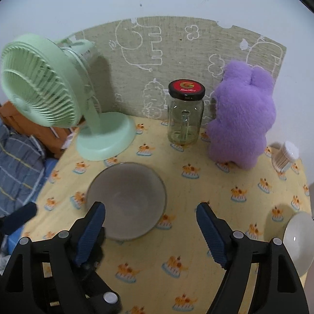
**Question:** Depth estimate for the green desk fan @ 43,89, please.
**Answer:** 13.7 centimetres

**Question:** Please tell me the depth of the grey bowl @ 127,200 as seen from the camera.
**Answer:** 24.3 centimetres

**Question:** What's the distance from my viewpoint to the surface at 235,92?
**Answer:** 22.9 centimetres

